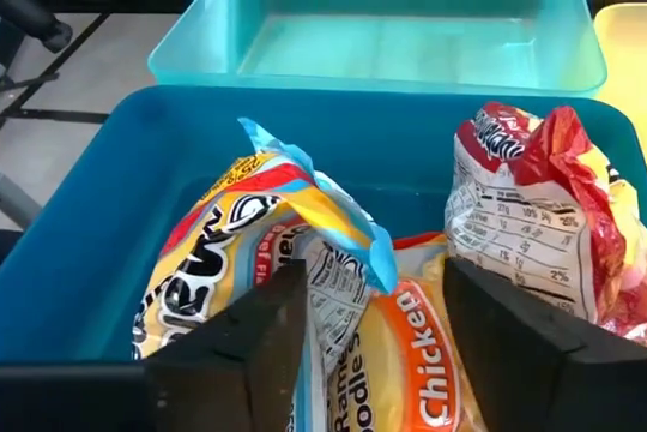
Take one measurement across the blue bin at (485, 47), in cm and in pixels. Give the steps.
Physical span: about 24.8 cm
Edge pixels: (156, 48), (599, 48)
Span in the image = 599 - 156 = 443 px
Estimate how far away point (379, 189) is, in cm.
24.1
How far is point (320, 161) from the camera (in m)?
0.237
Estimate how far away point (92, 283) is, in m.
0.203
